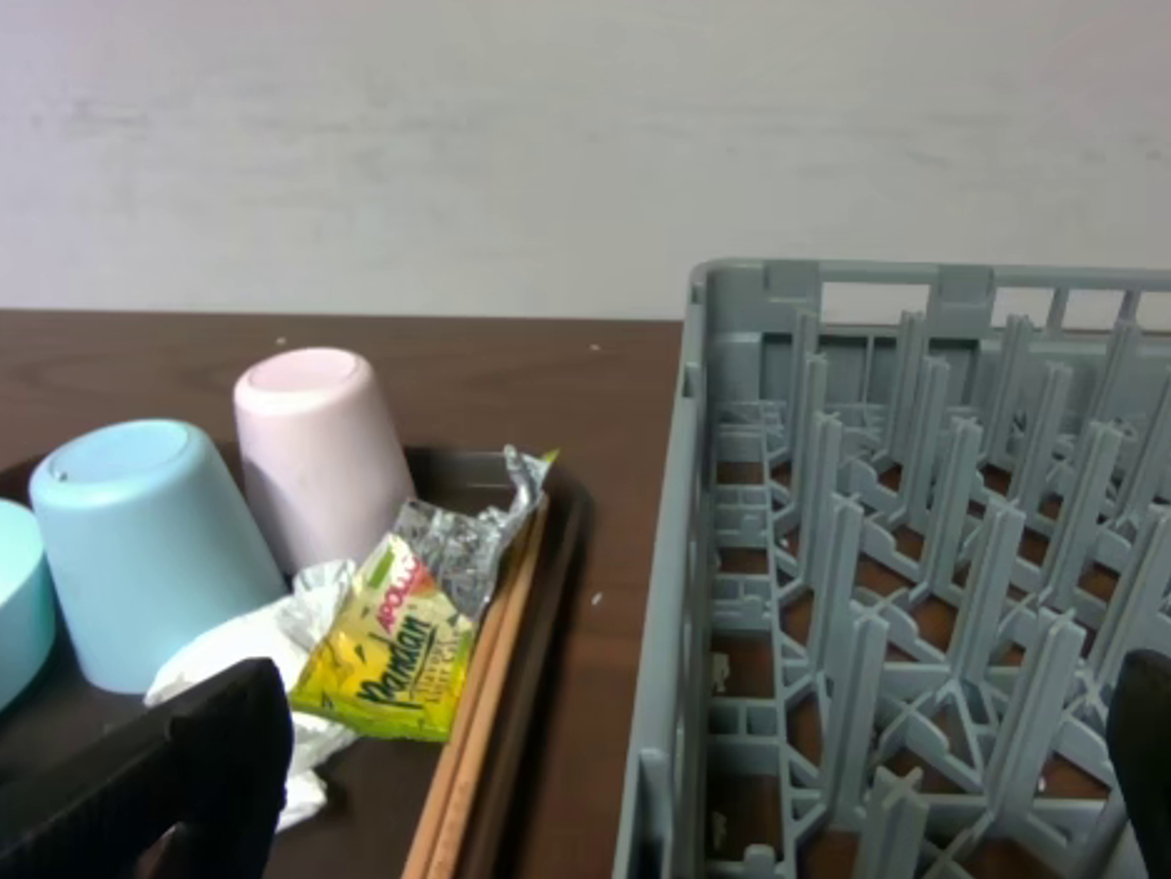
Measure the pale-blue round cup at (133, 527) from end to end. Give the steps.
Actual span: about 8.4 cm
Edges: (88, 436), (190, 641)
Span in pixels = sqrt((190 - 88)^2 + (641 - 436)^2) = 229 px
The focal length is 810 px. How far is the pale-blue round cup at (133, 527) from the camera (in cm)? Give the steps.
Depth = focal length * actual span / span in pixels = 810 * 8.4 / 229 = 29.7 cm
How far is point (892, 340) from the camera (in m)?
0.442
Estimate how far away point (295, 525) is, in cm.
33.9
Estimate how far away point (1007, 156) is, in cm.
55.3
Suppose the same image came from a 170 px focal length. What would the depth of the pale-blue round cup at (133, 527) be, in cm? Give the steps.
Depth = focal length * actual span / span in pixels = 170 * 8.4 / 229 = 6.2 cm
